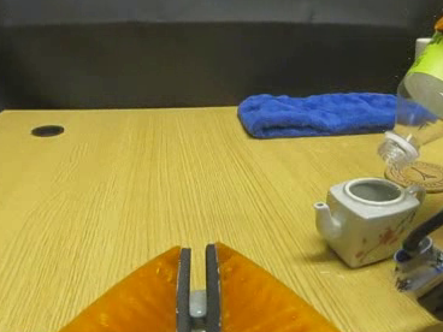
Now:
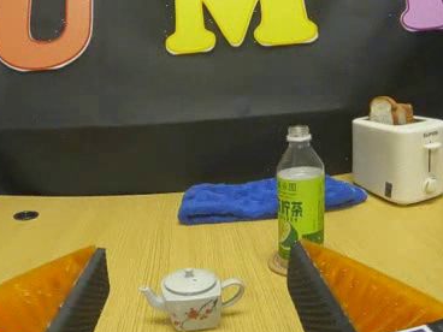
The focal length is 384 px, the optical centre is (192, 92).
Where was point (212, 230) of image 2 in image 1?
[295, 145]
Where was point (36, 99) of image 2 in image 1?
out of view
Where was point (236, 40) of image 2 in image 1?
out of view
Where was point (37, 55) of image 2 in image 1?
out of view
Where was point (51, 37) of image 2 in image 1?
out of view
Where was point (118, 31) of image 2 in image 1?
out of view
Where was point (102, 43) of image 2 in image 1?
out of view
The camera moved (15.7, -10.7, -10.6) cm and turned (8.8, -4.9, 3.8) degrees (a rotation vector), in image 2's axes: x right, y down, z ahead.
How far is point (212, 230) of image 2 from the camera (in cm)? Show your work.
In image 1: (295, 145)
Lens distortion: too large to triangulate
Estimated depth ≈ 58.2 cm
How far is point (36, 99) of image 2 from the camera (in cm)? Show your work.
In image 1: out of view, so can't triangulate
Estimated depth ≈ 81.4 cm
